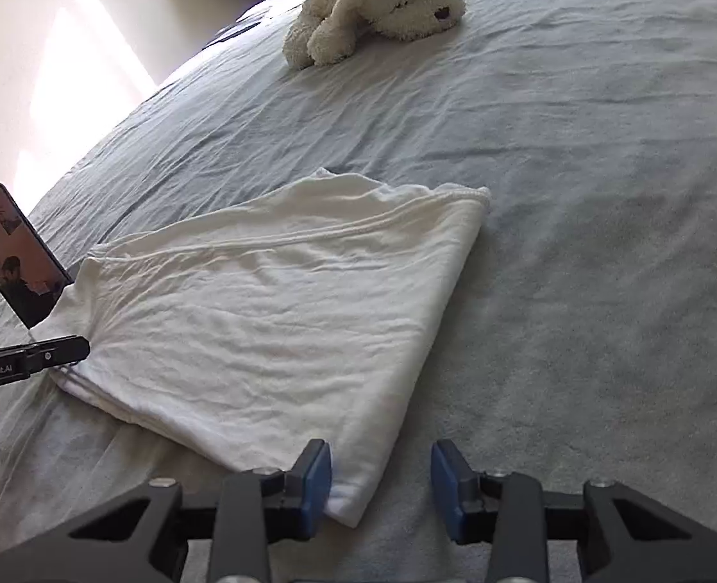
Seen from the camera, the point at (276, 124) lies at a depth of 47 centimeters.
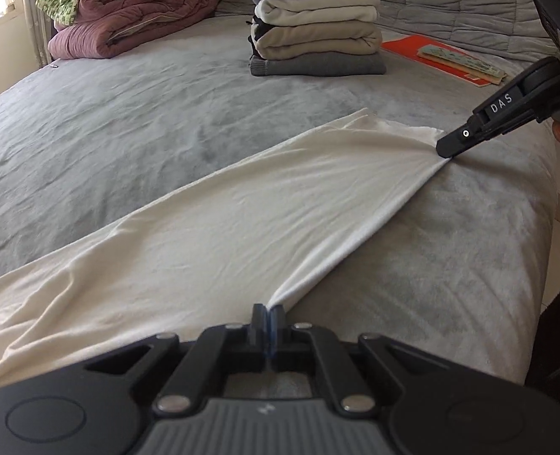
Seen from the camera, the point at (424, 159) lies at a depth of 25 centimeters.
